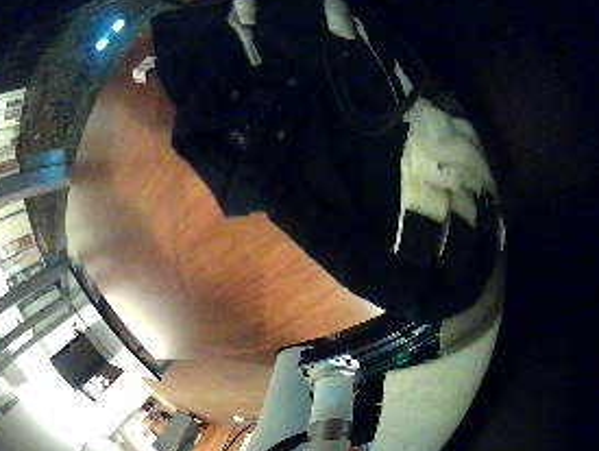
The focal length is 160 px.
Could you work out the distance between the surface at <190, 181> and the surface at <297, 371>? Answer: That's roughly 47.2 in.
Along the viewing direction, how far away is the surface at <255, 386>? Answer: Estimated at 54.8 in.
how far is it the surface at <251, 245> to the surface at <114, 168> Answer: I get 11.2 in.
